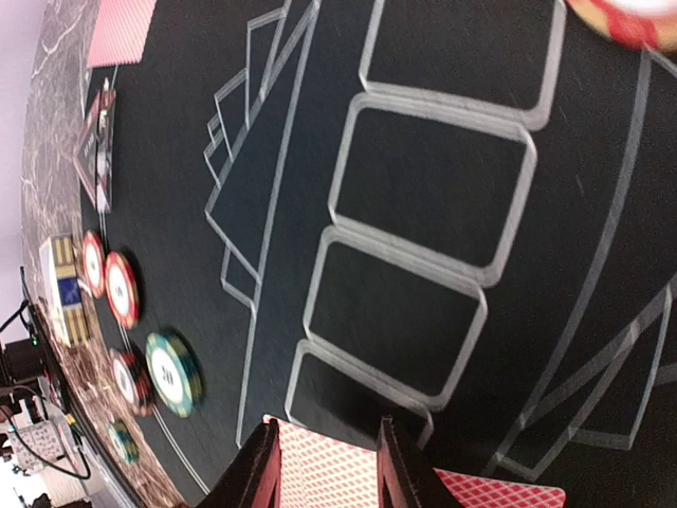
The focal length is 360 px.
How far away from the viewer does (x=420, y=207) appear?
82 millimetres

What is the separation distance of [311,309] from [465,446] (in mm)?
58

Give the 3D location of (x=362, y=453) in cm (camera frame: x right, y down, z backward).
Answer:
(1.0, 6.1, -10.1)

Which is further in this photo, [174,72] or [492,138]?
[174,72]

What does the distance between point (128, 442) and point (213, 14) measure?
0.963 ft

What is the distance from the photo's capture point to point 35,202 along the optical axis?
0.349 meters

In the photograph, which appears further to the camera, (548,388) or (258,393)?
(258,393)

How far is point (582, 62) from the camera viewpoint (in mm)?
55

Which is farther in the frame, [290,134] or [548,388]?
[290,134]

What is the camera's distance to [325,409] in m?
0.107

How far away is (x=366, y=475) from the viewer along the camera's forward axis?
0.329 feet

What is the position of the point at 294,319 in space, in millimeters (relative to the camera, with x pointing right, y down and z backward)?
(-10, 19, -109)

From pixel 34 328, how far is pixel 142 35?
516 mm

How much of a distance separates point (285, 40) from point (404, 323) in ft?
0.292

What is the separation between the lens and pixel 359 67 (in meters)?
0.085

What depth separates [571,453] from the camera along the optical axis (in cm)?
6.5

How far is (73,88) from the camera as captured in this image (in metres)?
0.227

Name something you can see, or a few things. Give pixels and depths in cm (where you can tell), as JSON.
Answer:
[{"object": "chip", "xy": [624, 19]}, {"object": "card", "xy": [476, 489], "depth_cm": 7.9}]
